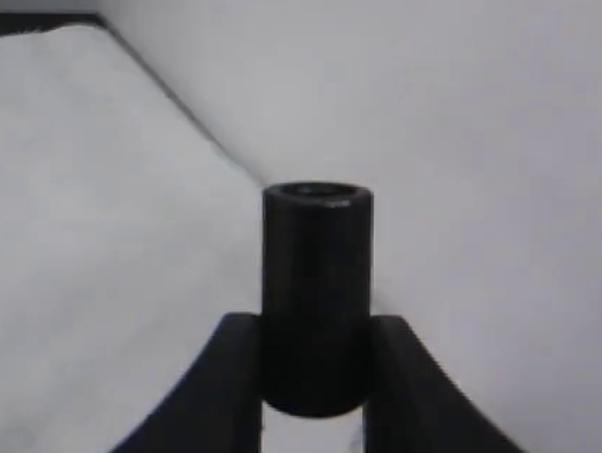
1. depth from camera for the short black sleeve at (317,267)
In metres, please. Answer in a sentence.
Seen from the camera, the short black sleeve at (317,267) lies at a depth of 0.107 meters.
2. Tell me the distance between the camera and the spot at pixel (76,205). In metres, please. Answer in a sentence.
The estimated depth of the spot at pixel (76,205) from the camera is 0.547 meters.
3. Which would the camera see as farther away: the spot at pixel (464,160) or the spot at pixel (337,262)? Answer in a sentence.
Ranking the spot at pixel (464,160) and the spot at pixel (337,262) by depth, the farther comes out as the spot at pixel (464,160).
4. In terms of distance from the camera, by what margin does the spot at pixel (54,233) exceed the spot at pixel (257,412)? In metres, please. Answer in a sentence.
In this image, the spot at pixel (54,233) is behind the spot at pixel (257,412) by roughly 0.400 meters.
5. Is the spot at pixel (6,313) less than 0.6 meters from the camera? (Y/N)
Y
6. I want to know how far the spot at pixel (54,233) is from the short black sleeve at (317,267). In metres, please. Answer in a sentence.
As the crow flies, the spot at pixel (54,233) to the short black sleeve at (317,267) is 0.443 meters.
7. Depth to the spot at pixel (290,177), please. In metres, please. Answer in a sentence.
The z-distance from the camera to the spot at pixel (290,177) is 0.734 meters.
